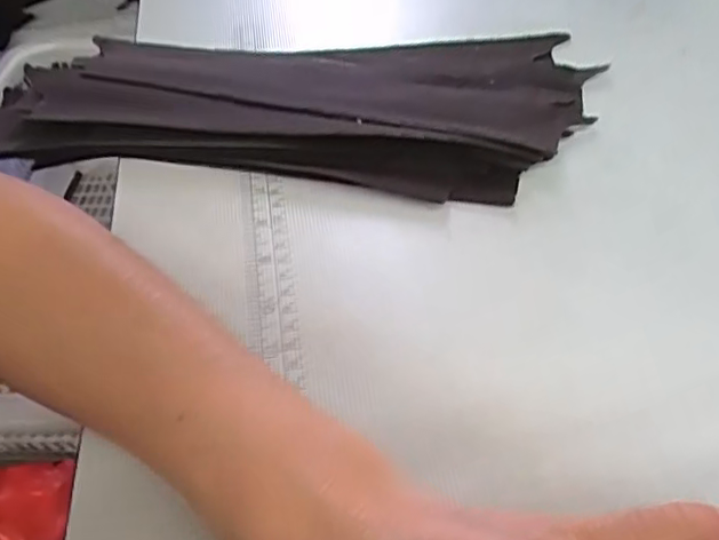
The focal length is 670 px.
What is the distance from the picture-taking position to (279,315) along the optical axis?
291 mm

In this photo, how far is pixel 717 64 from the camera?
1.438 feet

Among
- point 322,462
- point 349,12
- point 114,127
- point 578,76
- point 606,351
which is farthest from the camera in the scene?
point 349,12

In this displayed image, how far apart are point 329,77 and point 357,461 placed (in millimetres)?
271

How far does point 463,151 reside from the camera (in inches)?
13.44

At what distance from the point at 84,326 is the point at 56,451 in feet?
0.987

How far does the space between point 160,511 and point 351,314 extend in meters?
0.109

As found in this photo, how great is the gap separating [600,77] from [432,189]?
15.5cm

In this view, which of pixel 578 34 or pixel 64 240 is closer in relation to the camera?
pixel 64 240

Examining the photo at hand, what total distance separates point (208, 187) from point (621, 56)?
0.898 ft

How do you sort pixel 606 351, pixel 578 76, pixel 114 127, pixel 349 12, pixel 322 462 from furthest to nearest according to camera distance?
pixel 349 12 → pixel 578 76 → pixel 114 127 → pixel 606 351 → pixel 322 462

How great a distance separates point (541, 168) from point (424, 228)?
76 millimetres

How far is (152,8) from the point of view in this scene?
601 millimetres

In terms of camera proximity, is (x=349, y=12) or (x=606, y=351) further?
(x=349, y=12)

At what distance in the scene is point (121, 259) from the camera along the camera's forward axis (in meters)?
0.245

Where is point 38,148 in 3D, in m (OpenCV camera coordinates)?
(-0.178, -0.067, 0.368)

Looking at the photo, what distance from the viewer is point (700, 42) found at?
17.81 inches

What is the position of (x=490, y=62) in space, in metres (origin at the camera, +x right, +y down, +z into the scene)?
(0.083, -0.131, 0.427)

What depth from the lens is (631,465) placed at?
245mm

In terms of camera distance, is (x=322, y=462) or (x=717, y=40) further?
(x=717, y=40)

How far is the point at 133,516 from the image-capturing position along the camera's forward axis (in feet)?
0.770

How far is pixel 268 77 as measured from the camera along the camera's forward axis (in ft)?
1.308

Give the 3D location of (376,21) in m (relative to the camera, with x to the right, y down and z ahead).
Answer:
(0.018, -0.270, 0.733)
